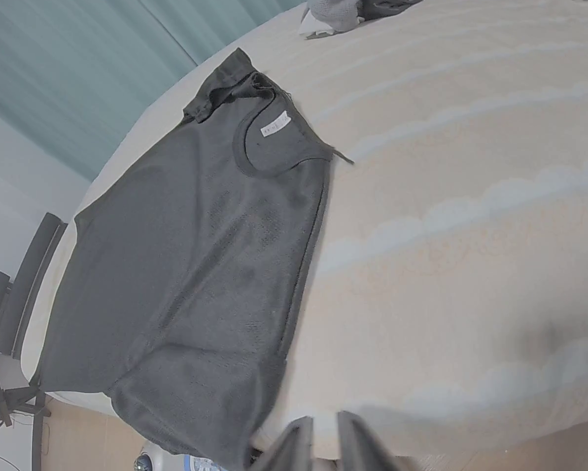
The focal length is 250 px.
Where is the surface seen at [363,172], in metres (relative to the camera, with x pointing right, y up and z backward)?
(0.040, 0.038, -0.150)

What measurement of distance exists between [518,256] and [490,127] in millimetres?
87

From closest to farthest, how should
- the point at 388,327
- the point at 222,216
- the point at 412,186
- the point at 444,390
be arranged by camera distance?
the point at 444,390 < the point at 388,327 < the point at 412,186 < the point at 222,216

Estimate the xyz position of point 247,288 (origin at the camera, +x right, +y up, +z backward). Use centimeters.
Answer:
(-2.6, -2.8, -13.8)

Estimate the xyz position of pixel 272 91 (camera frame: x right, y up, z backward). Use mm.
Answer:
(-26, 166, -284)

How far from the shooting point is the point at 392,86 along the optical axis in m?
0.192

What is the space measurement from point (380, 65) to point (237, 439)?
311mm

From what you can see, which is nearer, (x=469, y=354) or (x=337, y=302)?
(x=469, y=354)

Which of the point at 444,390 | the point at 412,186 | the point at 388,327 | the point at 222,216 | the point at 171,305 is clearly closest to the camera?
the point at 444,390

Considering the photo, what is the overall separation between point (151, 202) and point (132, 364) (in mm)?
202

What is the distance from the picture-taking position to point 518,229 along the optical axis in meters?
0.086

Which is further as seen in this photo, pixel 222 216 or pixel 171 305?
pixel 222 216

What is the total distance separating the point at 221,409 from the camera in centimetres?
10.8

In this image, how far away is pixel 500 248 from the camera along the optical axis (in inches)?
3.40

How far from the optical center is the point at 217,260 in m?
0.164

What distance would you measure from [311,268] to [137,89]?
2.007 metres

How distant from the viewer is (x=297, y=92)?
0.267m

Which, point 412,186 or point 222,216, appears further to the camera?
point 222,216

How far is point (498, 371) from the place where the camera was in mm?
66

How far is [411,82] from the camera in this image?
7.19 inches

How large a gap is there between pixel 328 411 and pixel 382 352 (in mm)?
34

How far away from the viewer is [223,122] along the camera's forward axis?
0.317 metres

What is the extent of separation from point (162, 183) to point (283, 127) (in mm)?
183
